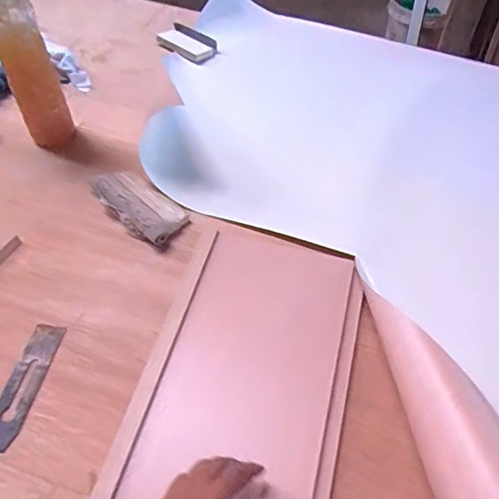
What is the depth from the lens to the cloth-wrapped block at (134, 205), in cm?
86.9
